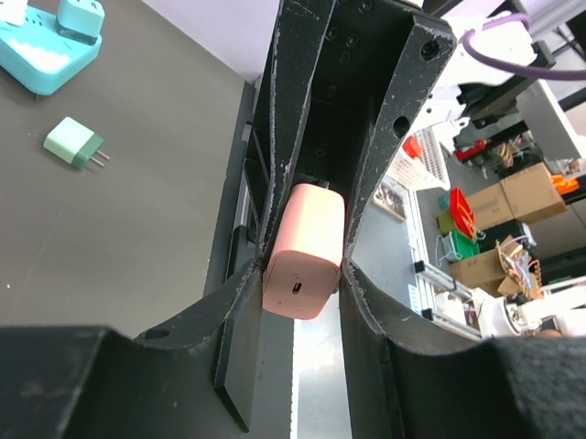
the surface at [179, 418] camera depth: 6 cm
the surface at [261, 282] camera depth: 14 cm
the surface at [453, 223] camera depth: 295 cm
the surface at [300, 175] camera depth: 17 cm
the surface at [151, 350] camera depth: 4 cm
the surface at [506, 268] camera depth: 263 cm
